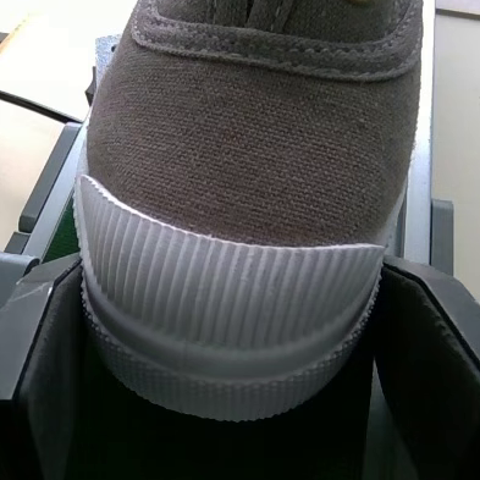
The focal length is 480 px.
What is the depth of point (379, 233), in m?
0.075
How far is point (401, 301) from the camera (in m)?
0.082
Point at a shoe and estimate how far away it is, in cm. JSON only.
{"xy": [238, 191], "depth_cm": 7.0}
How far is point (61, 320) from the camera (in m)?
0.076
